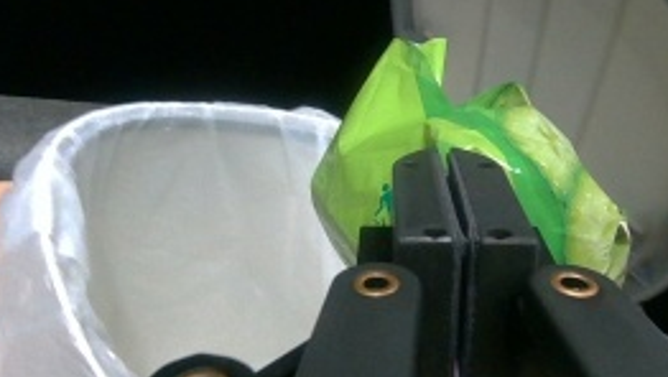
- Measure how far the point at <144, 92> and the raised lid at pixel <613, 31> are from each other. A rough figure will do.
- 1390 millimeters.
- How far does the camera sit from the point at <144, 92>? A rough figure will do.
- 1439 millimeters.
- Range to the point at <587, 324>? A rough figure will do.
- 62 millimeters.
- Tell me which of the point at <452, 179> and the point at <57, 197> sits nearer to the lens.
- The point at <452, 179>.
